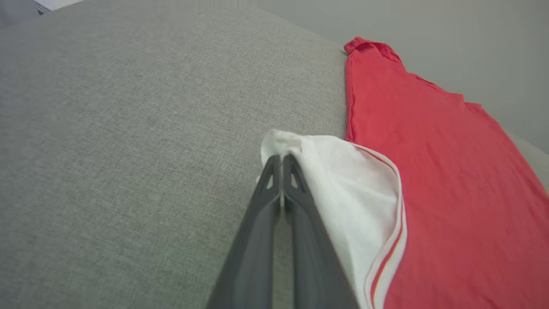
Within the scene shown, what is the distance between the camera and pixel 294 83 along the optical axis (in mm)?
238

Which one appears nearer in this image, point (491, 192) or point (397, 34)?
point (491, 192)

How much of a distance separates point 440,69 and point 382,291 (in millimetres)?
671

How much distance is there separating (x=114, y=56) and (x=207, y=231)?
185 millimetres

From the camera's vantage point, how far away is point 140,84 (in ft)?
0.58

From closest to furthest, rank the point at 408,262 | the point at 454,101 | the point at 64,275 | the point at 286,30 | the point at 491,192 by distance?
the point at 64,275 → the point at 408,262 → the point at 491,192 → the point at 286,30 → the point at 454,101

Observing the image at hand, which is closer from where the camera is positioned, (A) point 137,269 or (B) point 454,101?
(A) point 137,269

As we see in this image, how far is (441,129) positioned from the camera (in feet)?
0.91

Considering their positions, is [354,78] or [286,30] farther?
[286,30]

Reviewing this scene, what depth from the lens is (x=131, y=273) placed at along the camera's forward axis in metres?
0.11

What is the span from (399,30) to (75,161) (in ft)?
2.27

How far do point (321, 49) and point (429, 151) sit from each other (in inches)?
8.06

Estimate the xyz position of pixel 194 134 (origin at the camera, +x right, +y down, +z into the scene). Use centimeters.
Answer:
(-6.2, -1.1, 16.5)

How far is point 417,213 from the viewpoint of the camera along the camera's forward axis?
18.0cm

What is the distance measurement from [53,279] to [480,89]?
0.88m

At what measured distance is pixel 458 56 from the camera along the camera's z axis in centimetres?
53.7

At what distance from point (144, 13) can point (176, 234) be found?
10.77 inches

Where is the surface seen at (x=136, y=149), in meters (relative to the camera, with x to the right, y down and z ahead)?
(-0.097, 0.002, 0.146)

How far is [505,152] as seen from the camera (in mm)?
309

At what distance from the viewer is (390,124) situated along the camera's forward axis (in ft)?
0.81

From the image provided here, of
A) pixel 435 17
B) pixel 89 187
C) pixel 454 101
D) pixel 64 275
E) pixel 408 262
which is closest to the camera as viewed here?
pixel 64 275

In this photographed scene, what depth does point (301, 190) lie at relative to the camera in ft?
0.27

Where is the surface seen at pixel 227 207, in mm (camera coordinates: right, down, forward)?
(-32, 41, 143)
